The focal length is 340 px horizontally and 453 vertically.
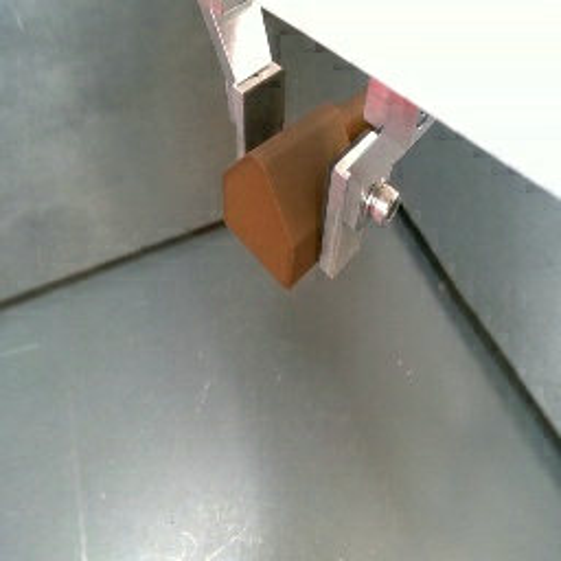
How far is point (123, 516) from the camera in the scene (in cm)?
17.6

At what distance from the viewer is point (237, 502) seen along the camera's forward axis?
0.591 feet

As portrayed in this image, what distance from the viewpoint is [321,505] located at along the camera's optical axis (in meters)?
0.181

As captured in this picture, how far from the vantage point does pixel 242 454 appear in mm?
191

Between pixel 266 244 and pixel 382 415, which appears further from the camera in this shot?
pixel 382 415

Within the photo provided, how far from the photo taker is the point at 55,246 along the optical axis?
226 mm

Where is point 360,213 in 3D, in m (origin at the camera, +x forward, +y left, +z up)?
(0.110, -0.028, 0.017)

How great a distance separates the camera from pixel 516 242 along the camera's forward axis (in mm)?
214

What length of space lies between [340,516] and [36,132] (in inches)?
9.78

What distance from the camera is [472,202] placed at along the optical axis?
0.234 meters

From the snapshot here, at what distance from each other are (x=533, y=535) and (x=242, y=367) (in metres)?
0.169

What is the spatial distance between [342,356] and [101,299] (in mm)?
164

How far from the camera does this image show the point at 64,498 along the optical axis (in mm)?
178

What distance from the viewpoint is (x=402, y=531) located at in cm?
17.6

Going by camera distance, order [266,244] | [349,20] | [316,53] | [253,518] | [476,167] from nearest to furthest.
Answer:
[349,20] < [266,244] < [253,518] < [476,167] < [316,53]

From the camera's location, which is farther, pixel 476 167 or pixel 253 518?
pixel 476 167

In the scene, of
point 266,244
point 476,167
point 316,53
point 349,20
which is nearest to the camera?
point 349,20

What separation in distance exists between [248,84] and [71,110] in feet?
0.494

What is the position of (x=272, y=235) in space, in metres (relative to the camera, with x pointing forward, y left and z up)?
(0.125, 0.000, 0.013)

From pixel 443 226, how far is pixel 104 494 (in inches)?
9.77

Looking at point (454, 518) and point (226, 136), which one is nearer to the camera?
point (454, 518)

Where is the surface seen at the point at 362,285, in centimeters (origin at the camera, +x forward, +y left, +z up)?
(24.4, -6.3, -0.2)

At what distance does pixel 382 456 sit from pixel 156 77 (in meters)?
0.229
